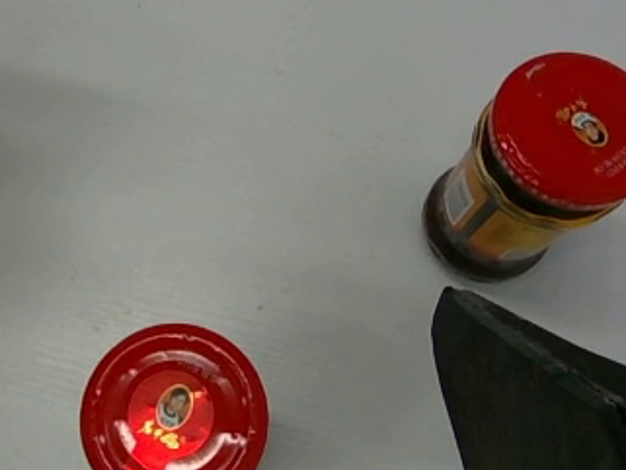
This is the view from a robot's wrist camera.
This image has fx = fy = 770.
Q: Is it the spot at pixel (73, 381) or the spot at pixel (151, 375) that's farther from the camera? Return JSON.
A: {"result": "spot at pixel (73, 381)"}
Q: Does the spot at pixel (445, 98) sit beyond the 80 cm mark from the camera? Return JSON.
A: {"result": false}
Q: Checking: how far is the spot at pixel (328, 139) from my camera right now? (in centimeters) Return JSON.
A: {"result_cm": 44.5}
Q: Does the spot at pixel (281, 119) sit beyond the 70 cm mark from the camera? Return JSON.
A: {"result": false}
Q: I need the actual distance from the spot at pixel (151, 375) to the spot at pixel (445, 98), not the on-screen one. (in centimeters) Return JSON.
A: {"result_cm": 26.9}
